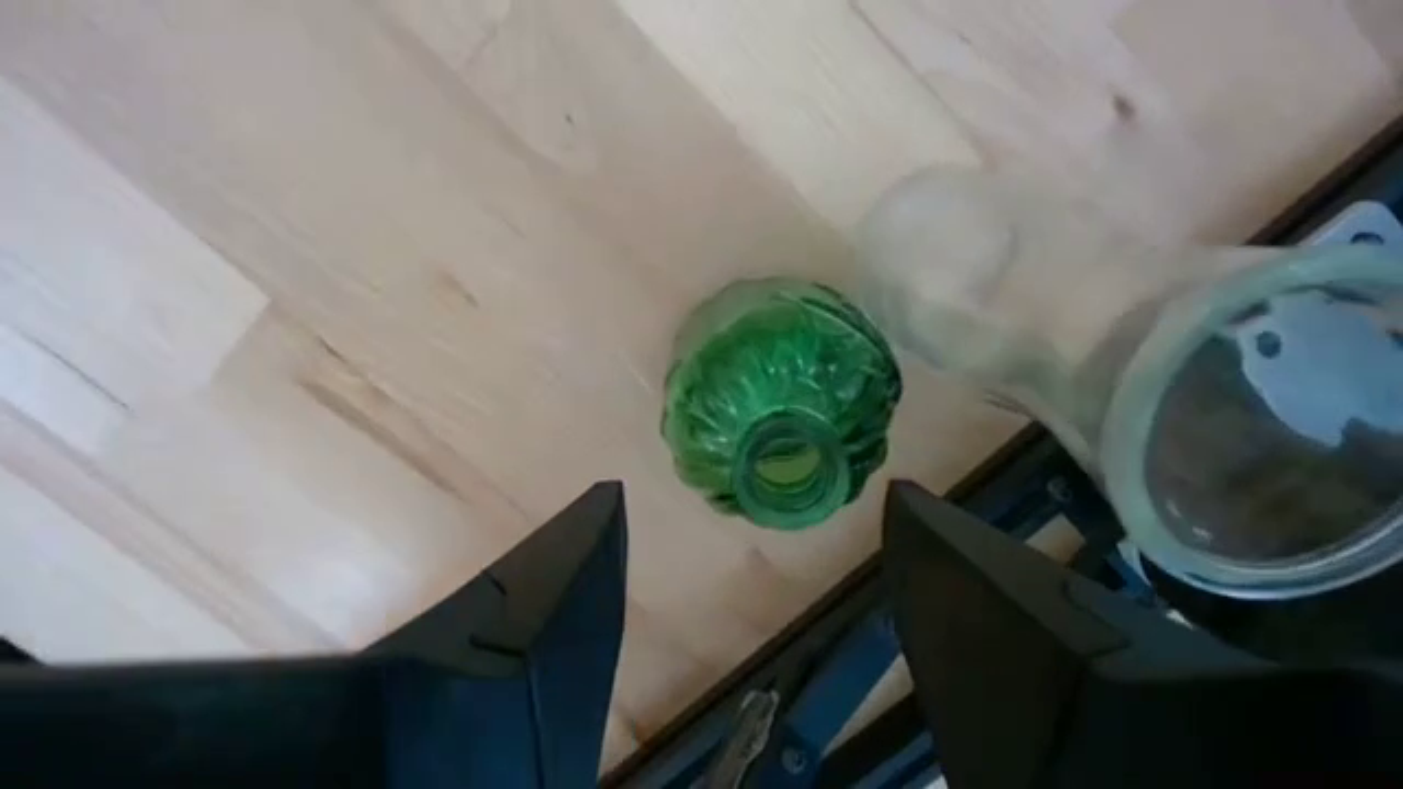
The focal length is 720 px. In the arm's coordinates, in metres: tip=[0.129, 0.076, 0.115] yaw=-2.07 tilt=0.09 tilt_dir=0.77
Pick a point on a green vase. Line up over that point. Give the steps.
Green vase: pixel (781, 428)
Going straight down, the gripper lands at: (767, 389)
Gap right in the picture ≈ 0.004 m
Gap up in the picture ≈ -0.007 m
Picture right, in the arm's axes = (cos(yaw), sin(yaw)) = (cos(-2.07), sin(-2.07)) = (-0.479, -0.878)
Picture up, in the arm's axes = (-sin(yaw), cos(yaw)) = (0.878, -0.479)
Move = gap right × picture right + gap up × picture up = 0.004 × (-0.479, -0.878) + (-0.007) × (0.878, -0.479) = (-0.008, 0.000) m
Goal = tip + move = (0.129, 0.076) + (-0.008, 0.000) = (0.121, 0.076) m
Distance to move = √((-0.008)² + 0.000²) = 0.008 m
Lined up before moving (within 0.02 m)? 0.008 < 0.02, so yes
